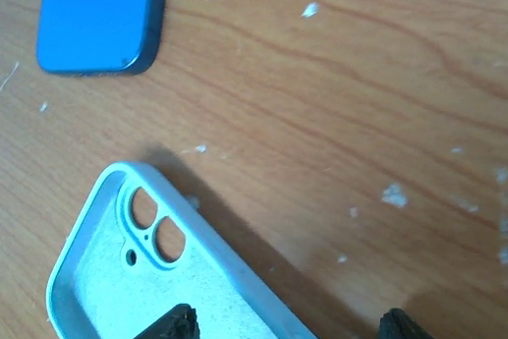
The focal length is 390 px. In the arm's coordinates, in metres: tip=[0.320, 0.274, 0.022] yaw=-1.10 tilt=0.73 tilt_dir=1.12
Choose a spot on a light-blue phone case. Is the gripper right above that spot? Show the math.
Light-blue phone case: at (134, 296)
Where the gripper would land: (314, 310)
Gap right in the picture ≈ -0.071 m
Gap up in the picture ≈ -0.002 m
Picture right, in the arm's axes = (cos(yaw), sin(yaw)) = (cos(-1.10), sin(-1.10)) = (0.454, -0.891)
Picture up, in the arm's axes = (-sin(yaw), cos(yaw)) = (0.891, 0.454)
Move = gap right × picture right + gap up × picture up = -0.071 × (0.454, -0.891) + (-0.002) × (0.891, 0.454) = (-0.034, 0.062) m
Goal = tip + move = (0.320, 0.274) + (-0.034, 0.062) = (0.286, 0.336) m
Length of the move = √((-0.034)² + 0.062²) = 0.071 m
Lined up (within 0.02 m)? 0.071 ≥ 0.02, so no
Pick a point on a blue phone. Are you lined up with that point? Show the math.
Blue phone: at (99, 11)
Where the gripper would land: (314, 310)
Gap right in the picture ≈ -0.085 m
Gap up in the picture ≈ 0.106 m
Picture right, in the arm's axes = (cos(yaw), sin(yaw)) = (cos(-1.10), sin(-1.10)) = (0.454, -0.891)
Picture up, in the arm's axes = (-sin(yaw), cos(yaw)) = (0.891, 0.454)
Move = gap right × picture right + gap up × picture up = -0.085 × (0.454, -0.891) + 0.106 × (0.891, 0.454) = (0.056, 0.124) m
Goal = tip + move = (0.320, 0.274) + (0.056, 0.124) = (0.376, 0.398) m
Length of the move = √(0.056² + 0.124²) = 0.136 m
Lined up (within 0.02 m)? 0.136 ≥ 0.02, so no
